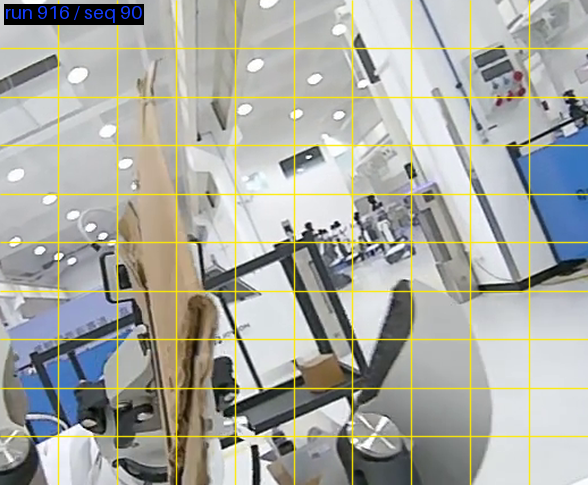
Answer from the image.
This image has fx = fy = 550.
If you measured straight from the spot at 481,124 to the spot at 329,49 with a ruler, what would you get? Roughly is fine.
about 2.5 m
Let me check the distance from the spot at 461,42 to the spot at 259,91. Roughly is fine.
about 2.5 m
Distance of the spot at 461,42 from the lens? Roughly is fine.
about 3.8 m
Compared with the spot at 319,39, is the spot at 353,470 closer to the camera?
yes
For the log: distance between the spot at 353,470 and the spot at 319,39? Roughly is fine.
about 6.1 m
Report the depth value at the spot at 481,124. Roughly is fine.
about 3.9 m
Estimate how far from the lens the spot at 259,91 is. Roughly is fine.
about 5.8 m
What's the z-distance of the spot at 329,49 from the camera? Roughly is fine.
about 5.9 m
